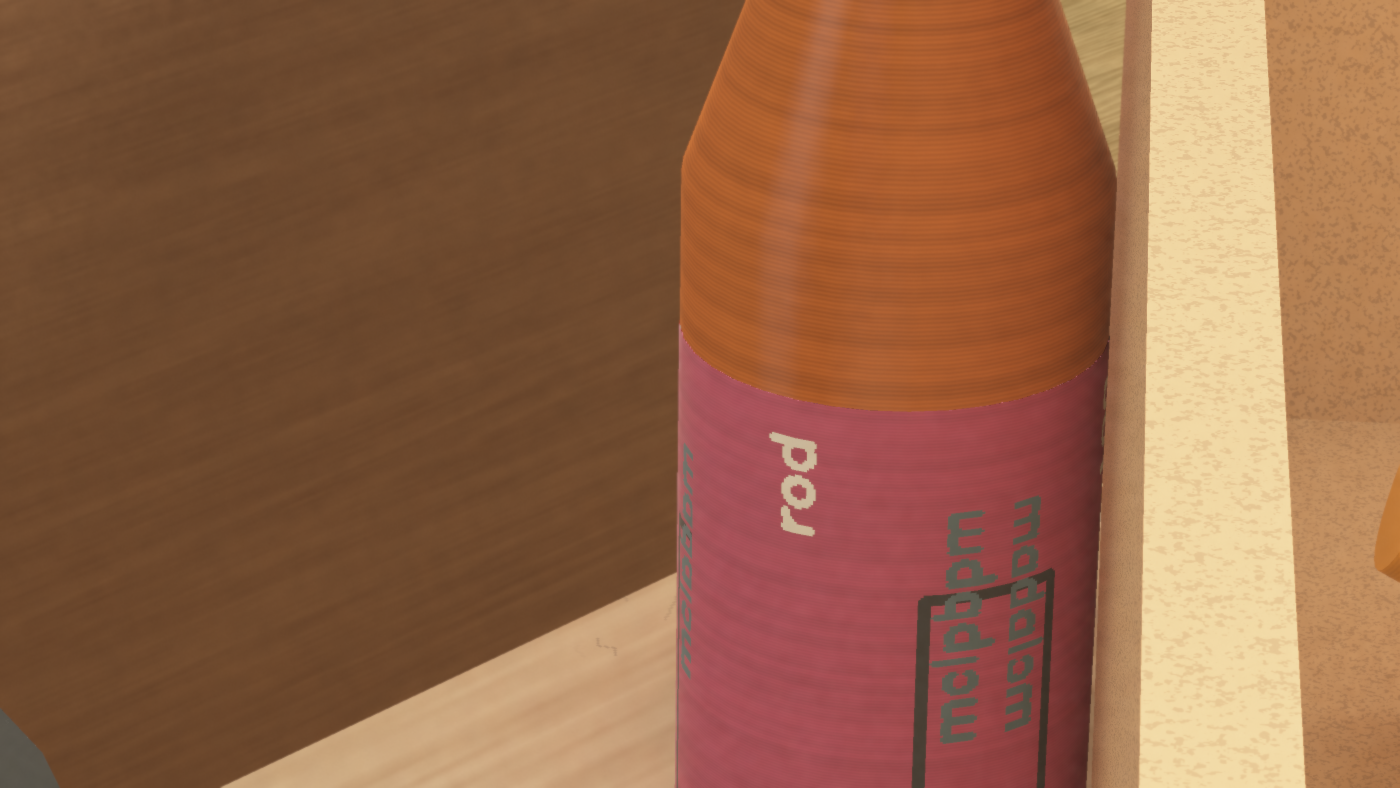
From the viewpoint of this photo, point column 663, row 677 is 780 millimeters away.
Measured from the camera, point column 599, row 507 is 1273 millimeters away.
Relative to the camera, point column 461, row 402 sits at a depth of 1216 millimeters.
